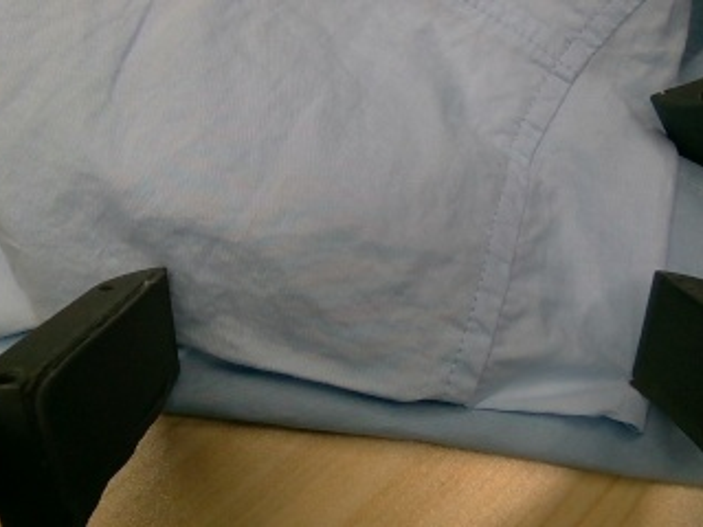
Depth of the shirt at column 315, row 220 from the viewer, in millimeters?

85 millimeters

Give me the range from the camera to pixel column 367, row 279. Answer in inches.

3.4 inches

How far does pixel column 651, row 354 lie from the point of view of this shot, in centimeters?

8.0 centimeters

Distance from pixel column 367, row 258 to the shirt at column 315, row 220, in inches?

0.5 inches

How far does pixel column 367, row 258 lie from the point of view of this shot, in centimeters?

8.5 centimeters

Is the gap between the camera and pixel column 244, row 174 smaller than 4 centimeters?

nope

